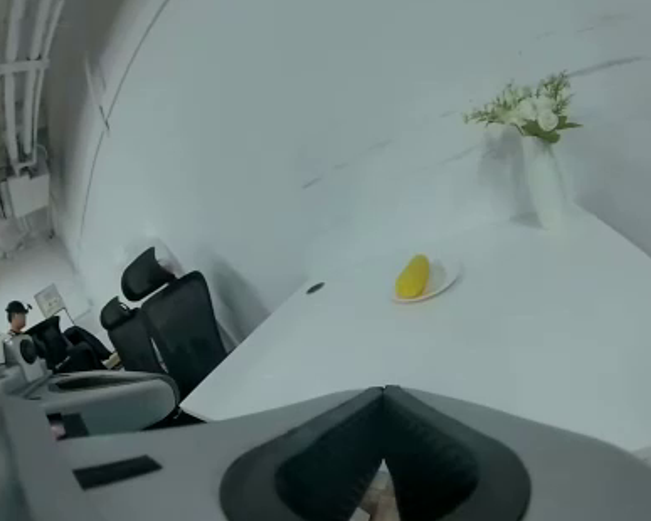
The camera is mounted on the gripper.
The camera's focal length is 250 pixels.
**Question:** Find the distance between the surface at (386, 34) and the camera. In cm, please.
**Answer:** ~54.3 cm

**Question:** Find the distance between the surface at (534, 278) and the camera. In cm, please.
**Answer:** ~32.6 cm

**Question:** Find the distance between the surface at (290, 340) and the camera. In cm, please.
**Answer:** ~60.5 cm

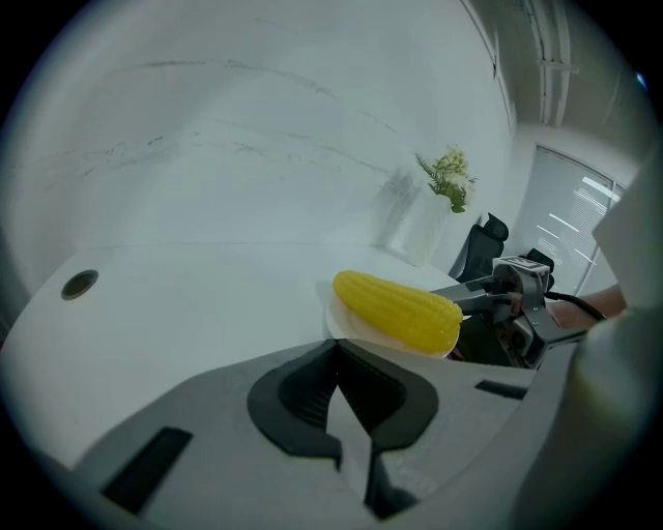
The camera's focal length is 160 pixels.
**Question:** Find the distance between the surface at (367, 249) and the camera. In cm, please.
**Answer:** ~43.3 cm

**Question:** Find the distance between the surface at (246, 216) and the camera. In cm, please.
**Answer:** ~26.5 cm

**Question:** Find the distance between the surface at (206, 295) and the camera. In cm, please.
**Answer:** ~15.0 cm

